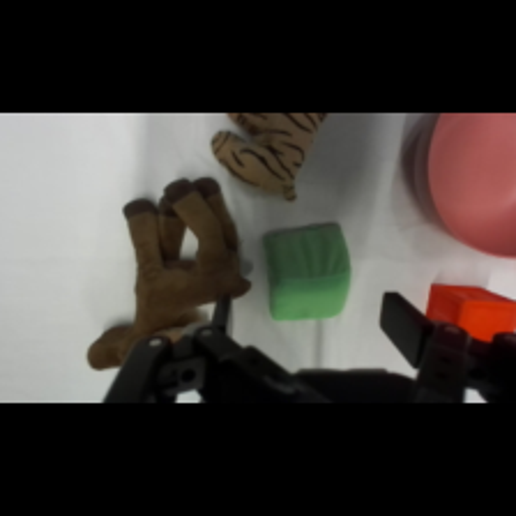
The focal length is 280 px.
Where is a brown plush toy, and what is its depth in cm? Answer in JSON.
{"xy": [173, 270], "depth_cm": 26.9}
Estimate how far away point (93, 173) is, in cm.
29.3
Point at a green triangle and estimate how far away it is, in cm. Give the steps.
Position in the image: (307, 272)
Opposite edges: (303, 227), (313, 319)
Apparent size = sqrt((313 - 303)^2 + (319 - 227)^2) = 93 px
Physical size ≈ 9.9 cm
Distance from the camera = focal length * physical size / apparent size = 280 * 9.9 / 93 = 29.8 cm
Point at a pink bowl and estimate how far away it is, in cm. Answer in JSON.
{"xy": [477, 178], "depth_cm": 28.6}
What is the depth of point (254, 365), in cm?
8.3
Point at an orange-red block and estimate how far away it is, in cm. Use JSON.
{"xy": [475, 307], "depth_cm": 27.2}
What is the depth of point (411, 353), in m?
0.122
